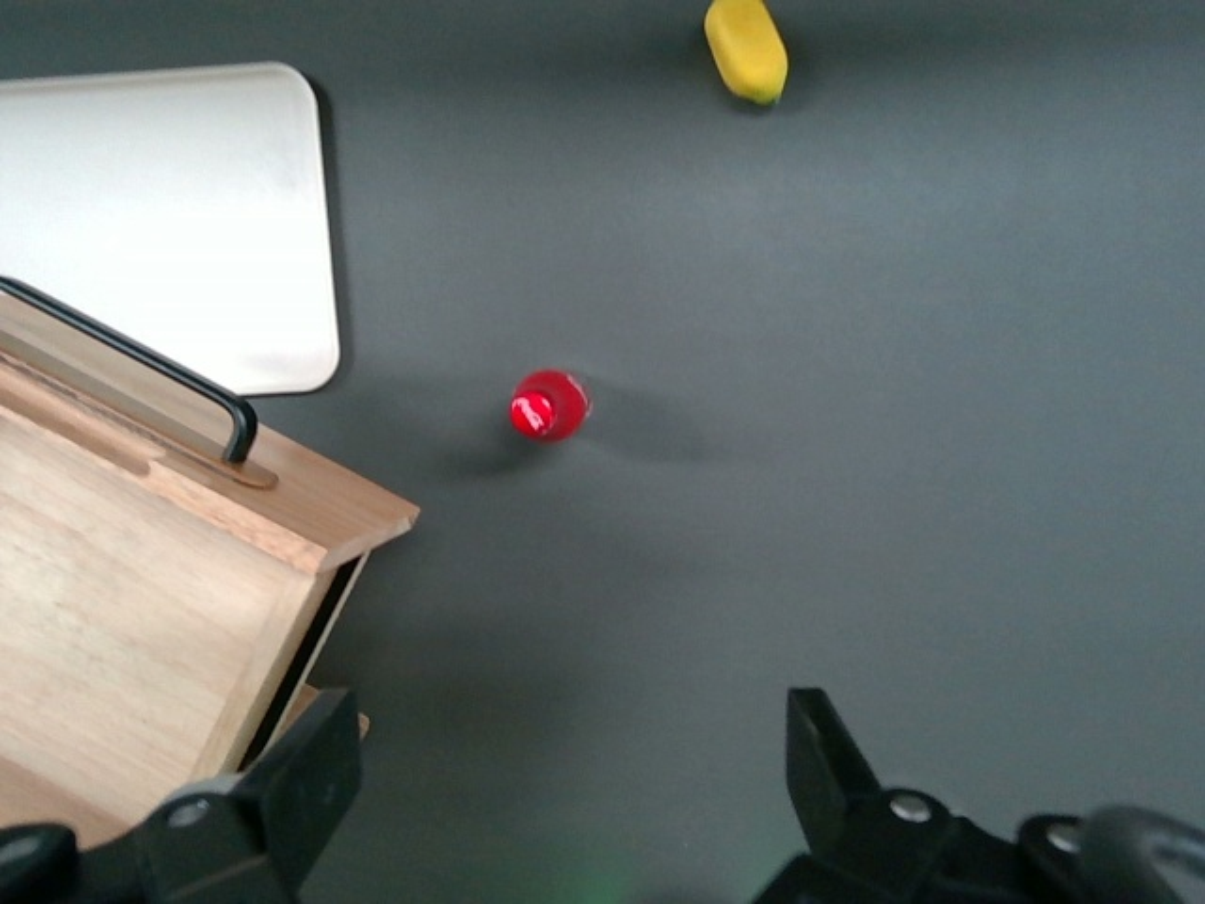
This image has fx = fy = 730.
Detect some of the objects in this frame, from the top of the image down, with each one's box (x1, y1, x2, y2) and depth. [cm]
- yellow fruit: [704, 0, 789, 105]; 54.8 cm
- white tray: [0, 62, 339, 396]; 62.1 cm
- wooden box: [0, 279, 418, 846]; 43.4 cm
- red bottle: [510, 369, 591, 443]; 44.0 cm

